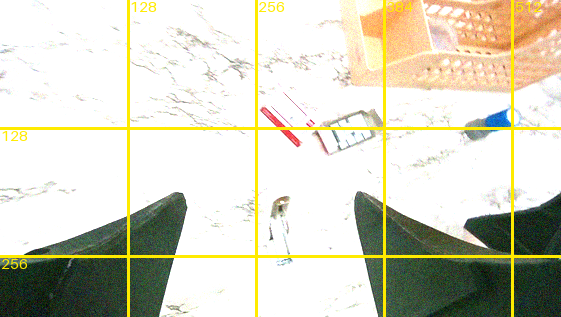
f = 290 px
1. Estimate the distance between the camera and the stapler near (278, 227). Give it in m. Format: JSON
{"estimate_m": 0.316}
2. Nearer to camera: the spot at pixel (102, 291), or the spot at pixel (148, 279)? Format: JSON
{"estimate": "spot at pixel (102, 291)"}
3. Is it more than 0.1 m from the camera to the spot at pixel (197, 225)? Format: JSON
{"estimate": true}
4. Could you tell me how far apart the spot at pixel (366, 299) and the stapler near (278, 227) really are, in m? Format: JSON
{"estimate_m": 0.146}
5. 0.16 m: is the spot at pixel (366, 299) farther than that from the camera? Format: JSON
{"estimate": true}
